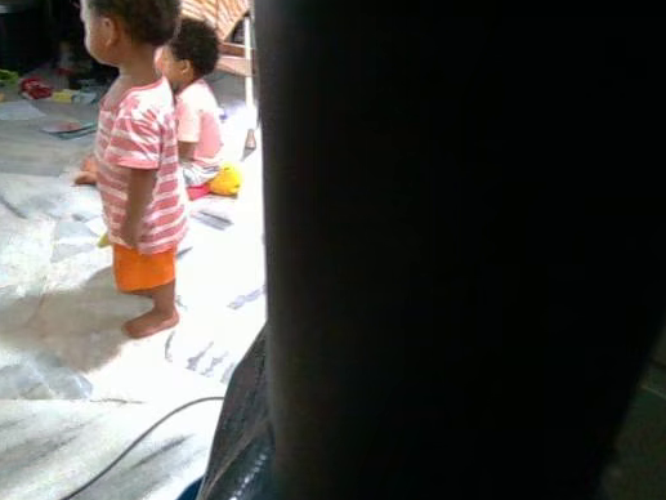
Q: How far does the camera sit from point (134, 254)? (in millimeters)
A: Approx. 1120mm
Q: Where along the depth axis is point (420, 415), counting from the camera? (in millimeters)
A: Approx. 69mm
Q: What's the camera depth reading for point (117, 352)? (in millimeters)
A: Approx. 1206mm
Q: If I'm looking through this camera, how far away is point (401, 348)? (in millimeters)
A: Approx. 67mm
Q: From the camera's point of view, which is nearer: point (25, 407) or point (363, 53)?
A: Point (363, 53)
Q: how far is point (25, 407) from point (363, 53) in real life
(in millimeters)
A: Approx. 1212mm
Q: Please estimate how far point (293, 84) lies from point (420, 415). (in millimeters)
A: Approx. 45mm
